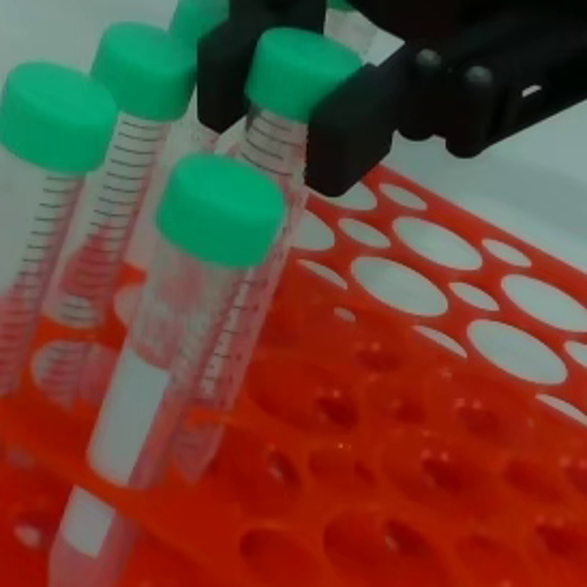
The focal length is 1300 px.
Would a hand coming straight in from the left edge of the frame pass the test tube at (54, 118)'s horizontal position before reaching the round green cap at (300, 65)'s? yes
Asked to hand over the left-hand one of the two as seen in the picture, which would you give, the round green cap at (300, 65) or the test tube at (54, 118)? the test tube
